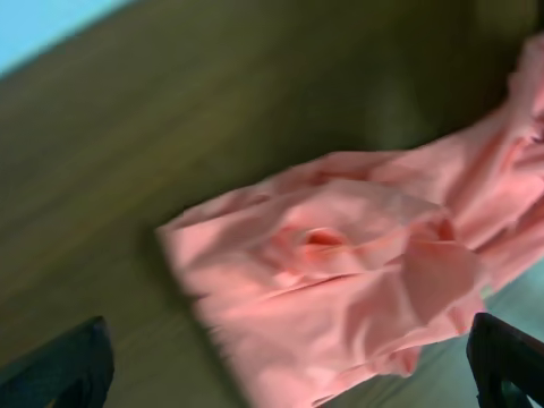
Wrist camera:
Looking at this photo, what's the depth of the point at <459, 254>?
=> Approximately 20.5 cm.
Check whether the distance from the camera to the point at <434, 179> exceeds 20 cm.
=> Yes.
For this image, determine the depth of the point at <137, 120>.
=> Approximately 31.6 cm.
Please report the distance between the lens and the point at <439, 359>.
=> Approximately 31.7 cm.
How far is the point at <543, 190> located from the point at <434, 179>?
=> Approximately 11.0 cm.
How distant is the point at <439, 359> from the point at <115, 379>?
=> Approximately 27.1 cm.
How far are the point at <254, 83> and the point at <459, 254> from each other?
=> Approximately 22.3 cm.
